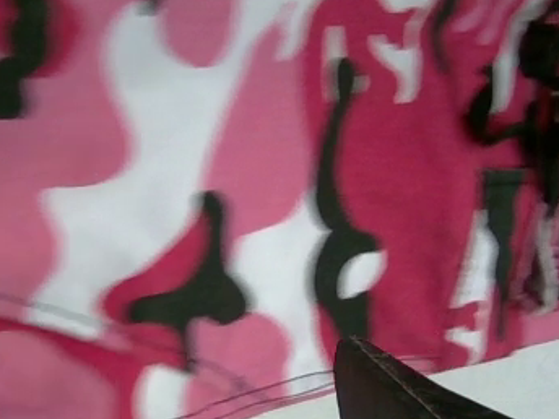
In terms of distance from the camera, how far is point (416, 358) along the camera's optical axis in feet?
1.204

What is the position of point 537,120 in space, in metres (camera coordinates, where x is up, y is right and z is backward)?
(0.047, 0.139, -0.380)

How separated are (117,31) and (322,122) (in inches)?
4.15

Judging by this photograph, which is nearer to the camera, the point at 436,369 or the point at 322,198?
the point at 322,198

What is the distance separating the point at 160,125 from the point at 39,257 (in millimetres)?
73

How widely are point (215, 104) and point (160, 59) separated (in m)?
0.031

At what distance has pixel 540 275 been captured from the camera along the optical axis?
397mm

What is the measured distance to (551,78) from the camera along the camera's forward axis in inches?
14.75

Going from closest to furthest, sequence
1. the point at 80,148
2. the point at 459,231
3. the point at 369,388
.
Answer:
the point at 369,388 → the point at 80,148 → the point at 459,231

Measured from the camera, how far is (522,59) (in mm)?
369

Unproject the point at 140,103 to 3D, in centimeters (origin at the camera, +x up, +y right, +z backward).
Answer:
(4.2, -5.6, -25.6)

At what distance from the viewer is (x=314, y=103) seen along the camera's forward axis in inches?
11.89

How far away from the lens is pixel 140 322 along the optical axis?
0.274 meters

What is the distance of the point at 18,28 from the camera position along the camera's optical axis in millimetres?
223

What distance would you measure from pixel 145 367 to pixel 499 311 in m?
0.221

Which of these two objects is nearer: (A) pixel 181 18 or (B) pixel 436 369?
(A) pixel 181 18

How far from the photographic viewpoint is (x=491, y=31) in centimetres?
35.3

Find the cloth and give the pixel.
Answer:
(161, 129)
